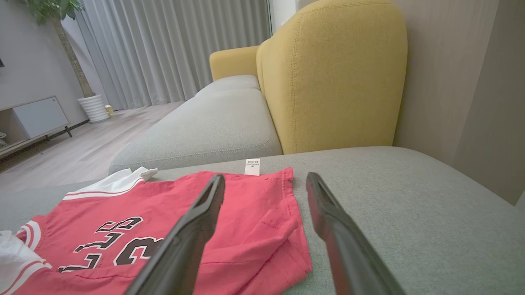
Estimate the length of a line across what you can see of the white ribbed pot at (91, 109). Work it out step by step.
Real span ≈ 28.0 cm
Opposite edges: (85, 112), (104, 104)
Span in pixels = √((104 − 85)² + (112 − 104)²) = 21 px
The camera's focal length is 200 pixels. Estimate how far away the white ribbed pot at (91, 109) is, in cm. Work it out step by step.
Depth = focal length × real span / span in pixels = 200 × 28.0 / 21 = 266.7 cm
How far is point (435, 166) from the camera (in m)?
0.358
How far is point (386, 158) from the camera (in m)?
0.388
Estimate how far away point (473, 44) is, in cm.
33.7
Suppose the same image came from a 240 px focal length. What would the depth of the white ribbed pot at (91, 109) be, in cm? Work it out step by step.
Depth = focal length × real span / span in pixels = 240 × 28.0 / 21 = 320.0 cm
